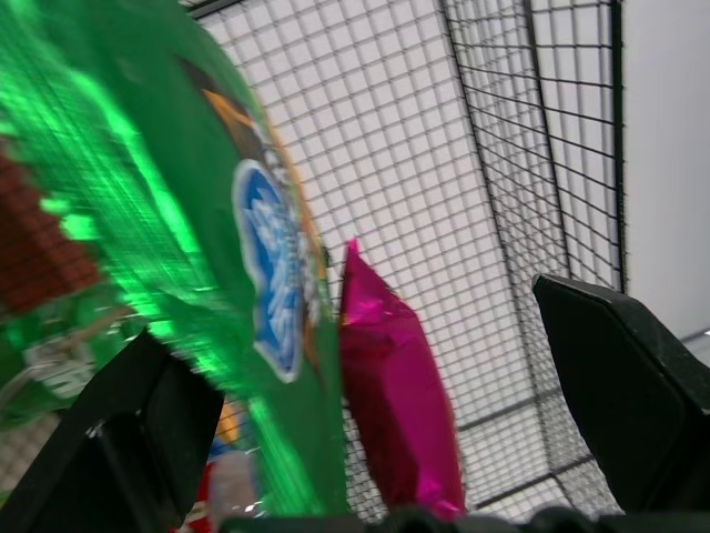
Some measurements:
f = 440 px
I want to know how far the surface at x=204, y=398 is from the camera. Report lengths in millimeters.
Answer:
77 mm.
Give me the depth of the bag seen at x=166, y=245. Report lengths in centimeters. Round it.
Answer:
7 cm.
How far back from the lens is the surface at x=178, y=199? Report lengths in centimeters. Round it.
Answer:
7 cm.
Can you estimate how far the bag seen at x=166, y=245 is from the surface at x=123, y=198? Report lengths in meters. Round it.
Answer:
0.01 m.
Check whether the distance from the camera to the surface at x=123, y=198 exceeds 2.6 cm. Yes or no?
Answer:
Yes.
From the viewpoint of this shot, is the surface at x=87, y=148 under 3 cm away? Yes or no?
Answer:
No.
